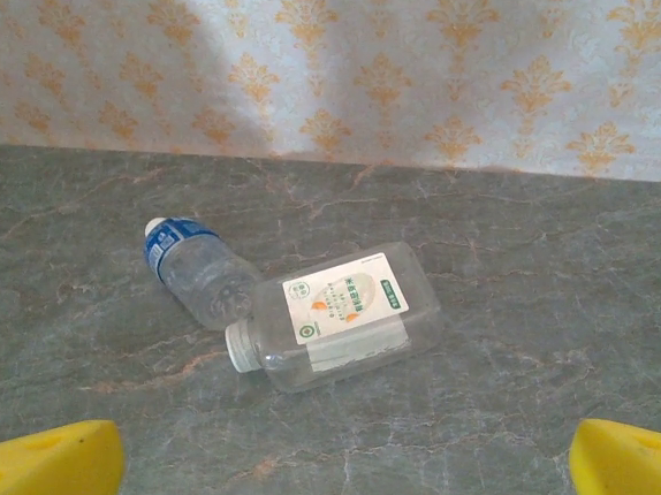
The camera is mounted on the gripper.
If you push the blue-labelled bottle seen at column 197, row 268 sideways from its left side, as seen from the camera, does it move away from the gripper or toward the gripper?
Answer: toward the gripper
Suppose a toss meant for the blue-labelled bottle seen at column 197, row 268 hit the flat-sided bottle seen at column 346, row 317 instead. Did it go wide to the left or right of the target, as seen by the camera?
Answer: right
